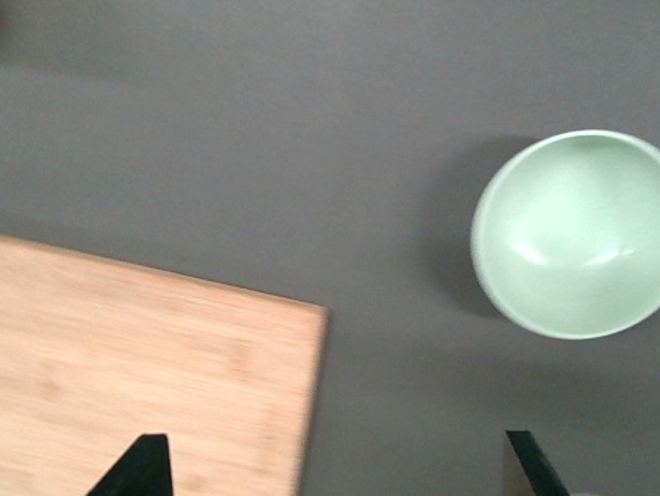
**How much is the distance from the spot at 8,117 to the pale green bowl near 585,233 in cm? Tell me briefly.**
About 43.6 centimeters.

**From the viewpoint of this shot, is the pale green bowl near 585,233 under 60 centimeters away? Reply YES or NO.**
YES

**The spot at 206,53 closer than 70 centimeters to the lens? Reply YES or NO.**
YES

